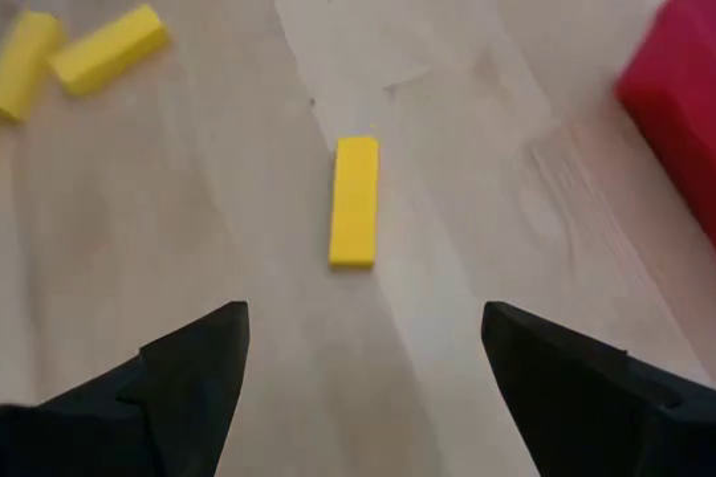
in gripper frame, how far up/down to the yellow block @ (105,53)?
7.2 centimetres up
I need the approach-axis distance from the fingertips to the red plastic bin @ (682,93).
14.2 centimetres
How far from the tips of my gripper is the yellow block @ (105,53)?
27.3 centimetres
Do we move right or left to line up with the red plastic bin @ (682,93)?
Right
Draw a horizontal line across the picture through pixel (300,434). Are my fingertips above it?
Yes
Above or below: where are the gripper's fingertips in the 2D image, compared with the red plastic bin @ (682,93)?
Below
